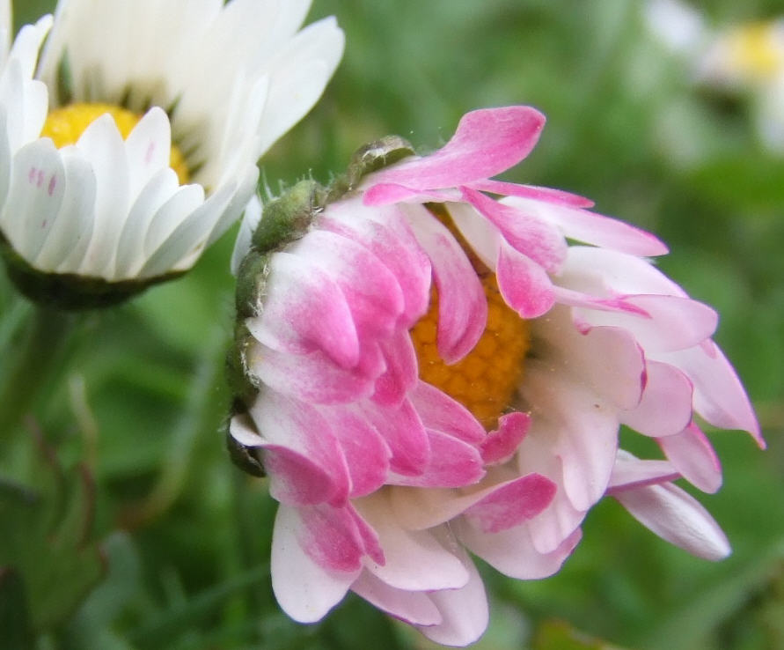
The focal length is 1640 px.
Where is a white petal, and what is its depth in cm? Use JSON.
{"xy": [302, 573], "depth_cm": 5.3}
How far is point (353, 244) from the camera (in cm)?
5.3
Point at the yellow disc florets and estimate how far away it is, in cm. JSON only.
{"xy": [488, 355], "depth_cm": 5.8}
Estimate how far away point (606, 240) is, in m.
0.06
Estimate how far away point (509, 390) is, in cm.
5.9
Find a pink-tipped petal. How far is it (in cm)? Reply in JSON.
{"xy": [472, 150], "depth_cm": 5.4}
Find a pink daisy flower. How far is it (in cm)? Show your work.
Position in the image: (463, 380)
Edges: (234, 362), (749, 406)
Size in pixels = sqrt((749 - 234)^2 + (406 - 362)^2) = 517 px
Real size: about 1.7 cm
Depth = focal length * real size / size in pixels = 1640 * 1.7 / 517 = 5.4 cm
